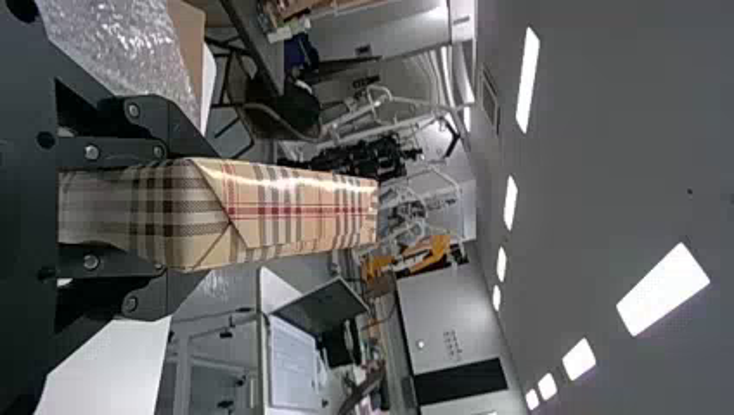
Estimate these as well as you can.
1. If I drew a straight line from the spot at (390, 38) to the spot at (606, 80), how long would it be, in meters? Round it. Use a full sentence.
The vector from the spot at (390, 38) to the spot at (606, 80) has a length of 3.4 meters.
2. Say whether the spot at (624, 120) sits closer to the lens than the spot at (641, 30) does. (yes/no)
no
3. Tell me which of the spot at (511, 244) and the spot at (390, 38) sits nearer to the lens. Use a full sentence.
Between the spot at (511, 244) and the spot at (390, 38), the lens is nearest to the spot at (390, 38).
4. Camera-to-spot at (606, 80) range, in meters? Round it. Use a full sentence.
From the viewpoint of this photo, the spot at (606, 80) is 2.6 meters away.
